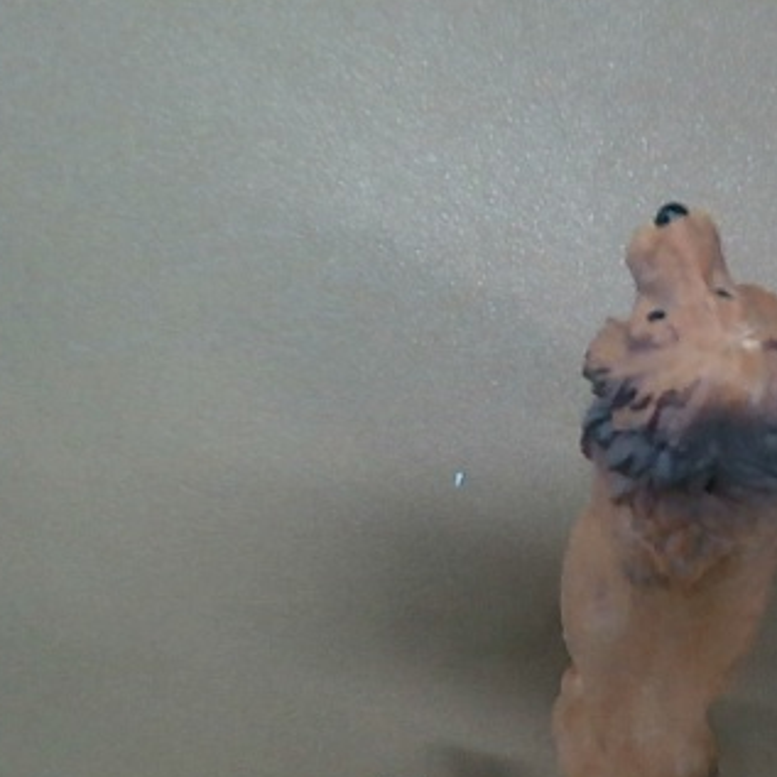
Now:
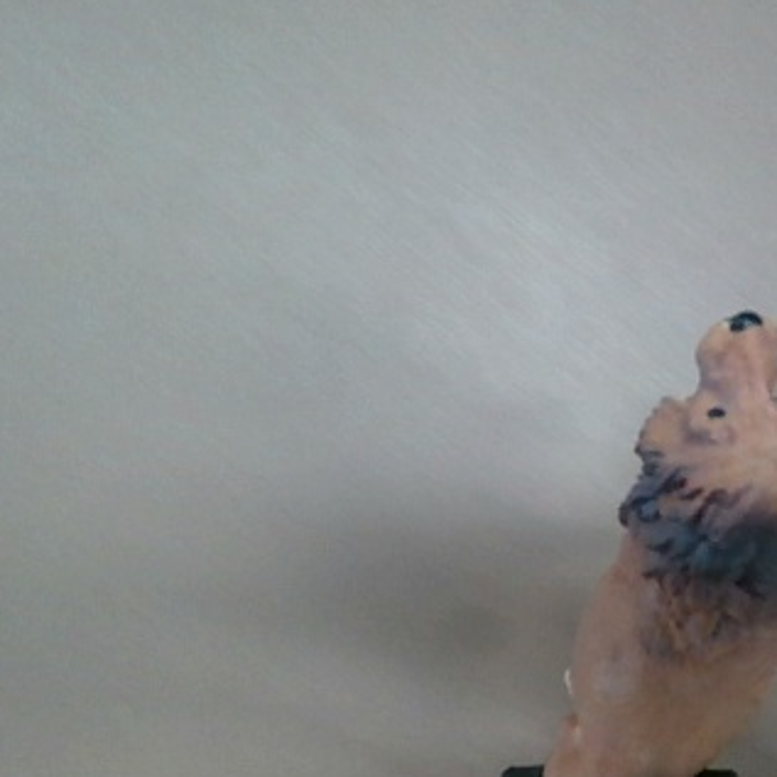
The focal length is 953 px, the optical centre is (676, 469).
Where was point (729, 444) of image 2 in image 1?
moved
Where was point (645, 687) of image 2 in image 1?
moved
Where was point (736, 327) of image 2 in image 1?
moved
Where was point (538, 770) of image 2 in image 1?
on the gripper
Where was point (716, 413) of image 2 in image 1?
moved
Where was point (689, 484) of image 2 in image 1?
moved
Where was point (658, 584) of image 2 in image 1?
moved
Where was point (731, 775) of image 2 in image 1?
on the gripper
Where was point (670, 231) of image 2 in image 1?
out of view
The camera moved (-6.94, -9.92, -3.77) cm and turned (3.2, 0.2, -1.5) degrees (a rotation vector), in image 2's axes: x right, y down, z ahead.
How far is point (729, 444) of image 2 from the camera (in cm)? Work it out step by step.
In image 1: it moved, so can't triangulate
Estimated depth ≈ 11.2 cm
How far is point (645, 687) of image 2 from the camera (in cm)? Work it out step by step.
In image 1: it moved, so can't triangulate
Estimated depth ≈ 13.4 cm
